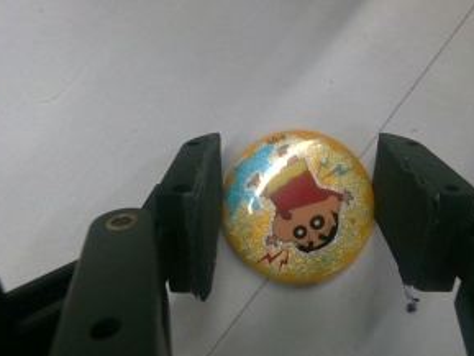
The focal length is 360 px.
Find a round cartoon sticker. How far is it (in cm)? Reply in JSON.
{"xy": [297, 209], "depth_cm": 9.2}
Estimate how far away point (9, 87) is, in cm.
10.9
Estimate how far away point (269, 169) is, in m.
0.093
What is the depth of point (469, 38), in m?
0.114
